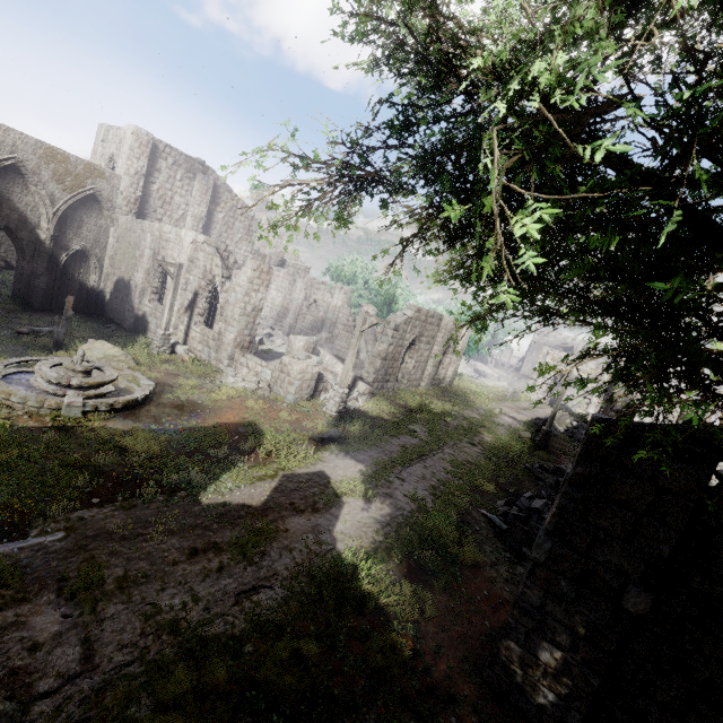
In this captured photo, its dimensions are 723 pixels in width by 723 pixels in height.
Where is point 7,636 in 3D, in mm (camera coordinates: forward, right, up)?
(4516, -4424, -3436)

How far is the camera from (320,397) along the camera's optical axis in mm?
18000

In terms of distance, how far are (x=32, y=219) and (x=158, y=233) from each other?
23.7 feet

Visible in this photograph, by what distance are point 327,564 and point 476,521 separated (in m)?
5.45

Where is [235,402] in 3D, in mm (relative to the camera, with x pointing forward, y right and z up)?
(14148, -4930, -1614)

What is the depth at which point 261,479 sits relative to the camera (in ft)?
30.6

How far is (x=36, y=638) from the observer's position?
4.57m

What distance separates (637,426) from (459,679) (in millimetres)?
4790

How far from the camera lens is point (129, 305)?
2386cm

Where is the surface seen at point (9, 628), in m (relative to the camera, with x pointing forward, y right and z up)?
(4.61, -4.48, -3.40)

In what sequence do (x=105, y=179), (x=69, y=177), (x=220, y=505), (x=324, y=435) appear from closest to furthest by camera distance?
(x=220, y=505)
(x=324, y=435)
(x=69, y=177)
(x=105, y=179)

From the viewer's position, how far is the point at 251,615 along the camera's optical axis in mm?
5707

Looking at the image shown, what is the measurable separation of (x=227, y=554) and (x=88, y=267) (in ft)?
88.5

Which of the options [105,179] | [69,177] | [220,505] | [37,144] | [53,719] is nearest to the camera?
[53,719]

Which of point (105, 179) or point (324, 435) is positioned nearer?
point (324, 435)

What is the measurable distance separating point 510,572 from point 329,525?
181 inches

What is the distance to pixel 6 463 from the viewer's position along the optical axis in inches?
294

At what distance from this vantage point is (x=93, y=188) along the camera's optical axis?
77.6 feet

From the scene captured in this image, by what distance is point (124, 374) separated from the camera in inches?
516

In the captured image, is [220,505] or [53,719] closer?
[53,719]

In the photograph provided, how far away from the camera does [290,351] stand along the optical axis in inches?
894

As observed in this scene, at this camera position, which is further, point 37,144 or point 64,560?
point 37,144

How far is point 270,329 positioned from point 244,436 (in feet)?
64.3
